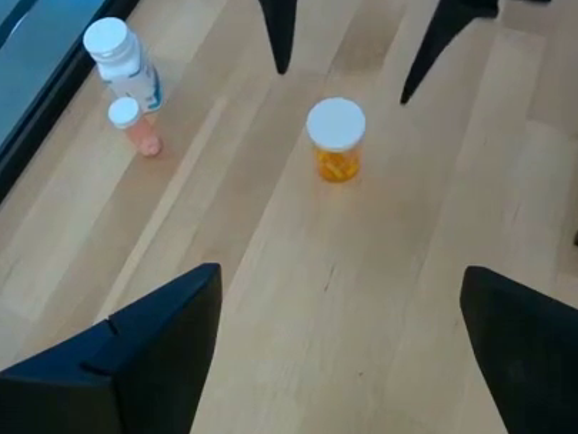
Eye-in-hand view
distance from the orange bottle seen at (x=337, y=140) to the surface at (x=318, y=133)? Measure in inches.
roughly 0.6 in
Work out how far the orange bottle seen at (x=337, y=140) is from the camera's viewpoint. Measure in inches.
roughly 13.6 in
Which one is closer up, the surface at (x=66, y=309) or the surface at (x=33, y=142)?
the surface at (x=66, y=309)
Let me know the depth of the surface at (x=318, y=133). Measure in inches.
roughly 13.8 in
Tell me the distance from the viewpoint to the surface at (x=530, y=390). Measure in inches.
roughly 3.1 in
